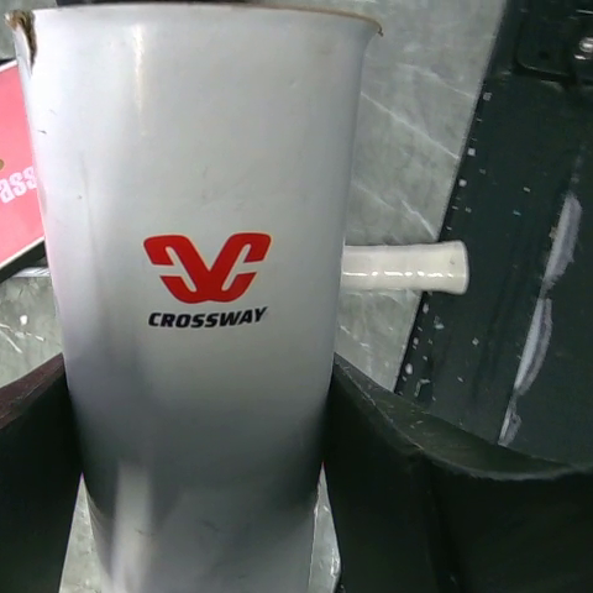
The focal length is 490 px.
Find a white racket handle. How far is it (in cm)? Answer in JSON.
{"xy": [436, 266], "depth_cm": 27.5}
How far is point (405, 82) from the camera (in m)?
0.316
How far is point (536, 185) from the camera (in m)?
0.292
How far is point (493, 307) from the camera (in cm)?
28.9
